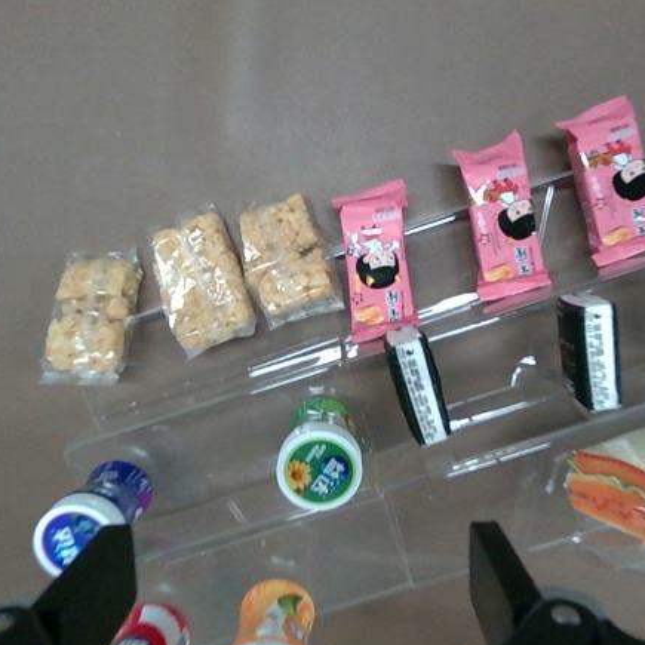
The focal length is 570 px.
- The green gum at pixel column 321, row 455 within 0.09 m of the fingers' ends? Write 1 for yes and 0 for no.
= 0
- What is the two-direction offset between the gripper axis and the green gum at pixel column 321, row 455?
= left 0.005 m / down 0.052 m
